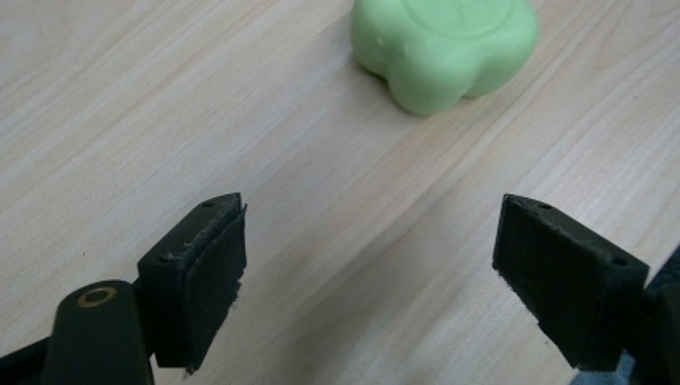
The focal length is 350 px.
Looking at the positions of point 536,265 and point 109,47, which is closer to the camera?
point 536,265

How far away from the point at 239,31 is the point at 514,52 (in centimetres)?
10.9

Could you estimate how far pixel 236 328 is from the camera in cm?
12.6

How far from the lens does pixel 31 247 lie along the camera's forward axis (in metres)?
0.129

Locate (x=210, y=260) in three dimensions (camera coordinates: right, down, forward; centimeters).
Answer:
(-2.8, 1.5, 7.4)

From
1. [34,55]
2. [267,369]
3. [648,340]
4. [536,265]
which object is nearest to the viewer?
[648,340]

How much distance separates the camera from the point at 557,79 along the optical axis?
15.0 cm

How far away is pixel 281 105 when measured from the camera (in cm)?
14.3

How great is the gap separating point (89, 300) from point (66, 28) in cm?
14.2

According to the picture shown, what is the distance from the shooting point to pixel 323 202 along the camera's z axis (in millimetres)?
136

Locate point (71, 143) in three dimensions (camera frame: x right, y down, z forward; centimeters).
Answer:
(-10.7, -2.0, 13.7)

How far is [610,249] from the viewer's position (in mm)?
67

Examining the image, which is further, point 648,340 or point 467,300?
point 467,300

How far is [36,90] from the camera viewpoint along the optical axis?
141mm

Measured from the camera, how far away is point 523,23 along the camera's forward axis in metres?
0.116

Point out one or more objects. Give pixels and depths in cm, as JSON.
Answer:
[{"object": "green block", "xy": [445, 44], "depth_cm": 11.2}]

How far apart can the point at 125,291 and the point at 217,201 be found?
0.103 feet

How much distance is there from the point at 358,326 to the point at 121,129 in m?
0.121
